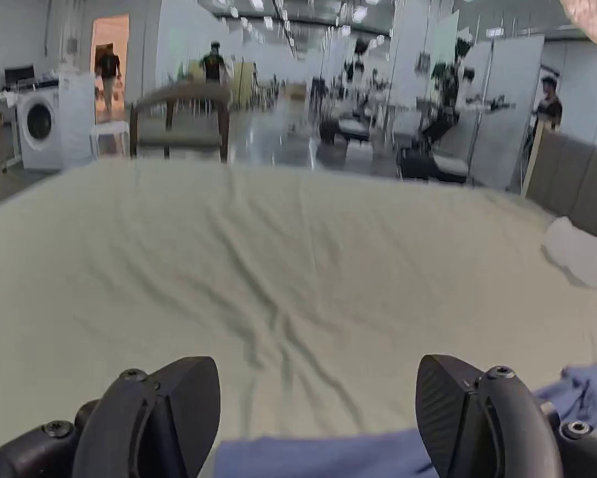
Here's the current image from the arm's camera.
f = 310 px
The point at (522, 255) — depth? Roughly is fine. Don't use digits.

Six hundred ninety-four millimetres.

Now find how far the point at (528, 37) is from the point at (522, 255). Roughly is fine. Don't use digits.

Three thousand thirty-nine millimetres.

Please determine whether the point at (437, 280) is closer to the camera than the point at (312, 73).

Yes.

What distance separates the point at (354, 221) from the camera? Roughly is fine. Don't use digits.

Seven hundred seventy-two millimetres.

depth from camera for the point at (93, 222)
Roughly is fine. Don't use digits.

Six hundred twenty-eight millimetres.

